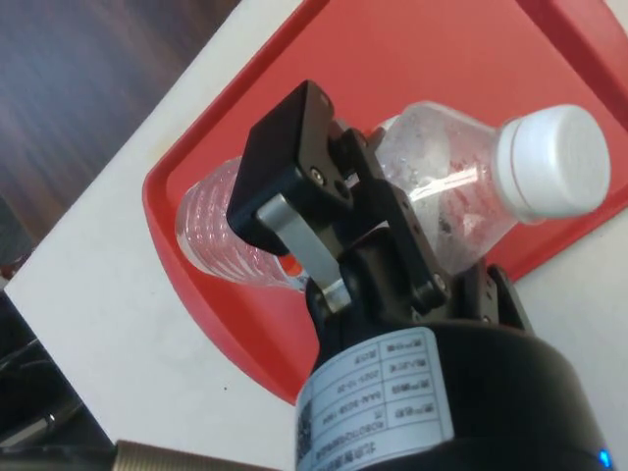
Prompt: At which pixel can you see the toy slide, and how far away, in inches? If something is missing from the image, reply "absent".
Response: absent

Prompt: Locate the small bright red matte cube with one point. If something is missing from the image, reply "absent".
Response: absent

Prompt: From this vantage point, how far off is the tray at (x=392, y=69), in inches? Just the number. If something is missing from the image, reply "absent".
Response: 18

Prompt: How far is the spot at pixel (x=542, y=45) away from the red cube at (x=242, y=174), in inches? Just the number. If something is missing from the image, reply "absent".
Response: absent

